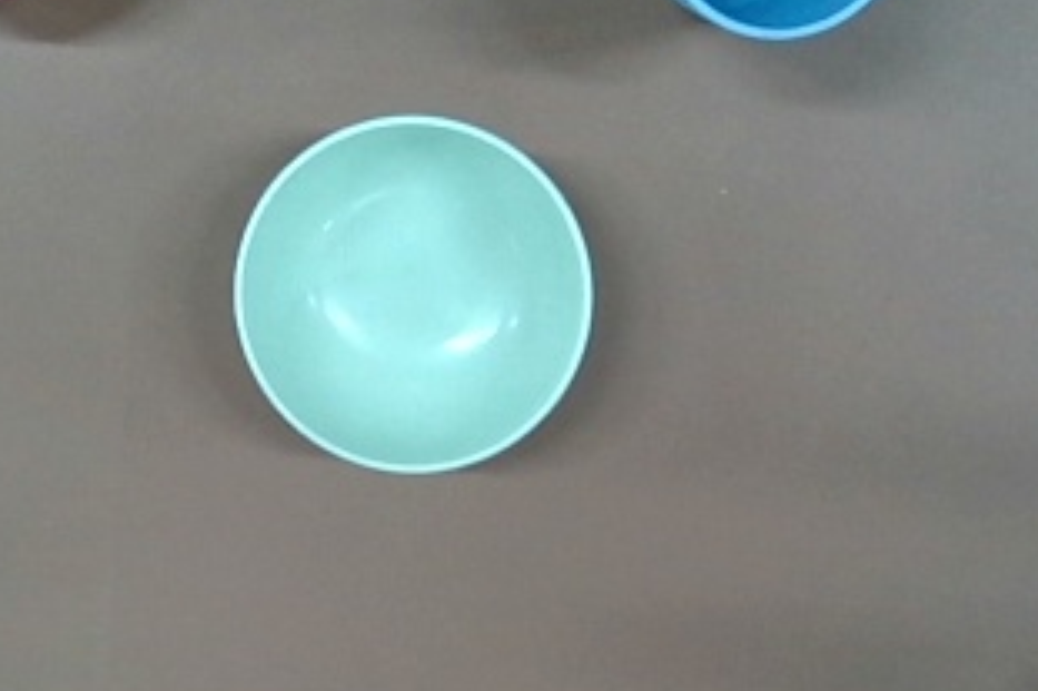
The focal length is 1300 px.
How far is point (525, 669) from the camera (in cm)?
59.0
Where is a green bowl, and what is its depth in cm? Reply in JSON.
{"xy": [412, 262], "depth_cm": 53.5}
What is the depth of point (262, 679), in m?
0.593
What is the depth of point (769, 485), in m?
0.565
